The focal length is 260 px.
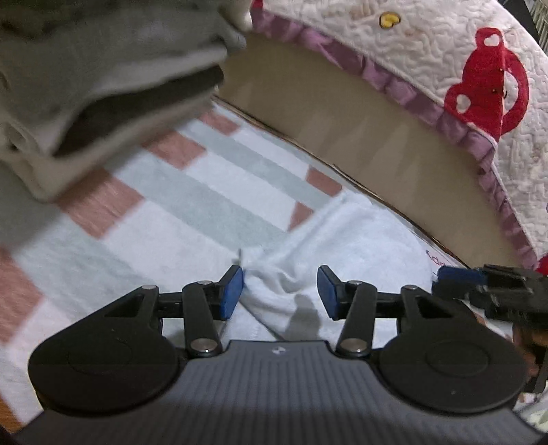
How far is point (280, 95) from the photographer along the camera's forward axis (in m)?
0.449

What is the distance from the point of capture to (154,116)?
0.748 ft

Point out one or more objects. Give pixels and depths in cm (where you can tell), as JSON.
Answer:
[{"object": "tan cardboard wall", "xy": [343, 127], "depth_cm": 44.6}, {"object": "pale white garment", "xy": [329, 246]}]

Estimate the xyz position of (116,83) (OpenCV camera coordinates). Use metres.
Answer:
(-0.119, -0.098, 0.145)

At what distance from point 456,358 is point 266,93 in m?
0.493

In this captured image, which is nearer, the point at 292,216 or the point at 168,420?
the point at 168,420

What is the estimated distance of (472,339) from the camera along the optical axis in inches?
1.97

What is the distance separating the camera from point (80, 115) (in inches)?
5.44

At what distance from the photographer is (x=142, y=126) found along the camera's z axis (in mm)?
213

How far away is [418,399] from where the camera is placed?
0.038m

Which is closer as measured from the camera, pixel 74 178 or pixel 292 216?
pixel 74 178

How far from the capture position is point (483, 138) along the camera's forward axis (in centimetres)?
32.9

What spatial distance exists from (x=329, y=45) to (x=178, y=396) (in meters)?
0.462

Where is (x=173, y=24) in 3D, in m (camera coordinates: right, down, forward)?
(-0.092, -0.170, 0.168)

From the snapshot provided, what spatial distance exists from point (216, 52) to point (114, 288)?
0.289 m

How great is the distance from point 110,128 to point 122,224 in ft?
0.272

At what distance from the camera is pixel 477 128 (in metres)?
0.333

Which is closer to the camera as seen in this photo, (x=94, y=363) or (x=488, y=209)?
(x=94, y=363)
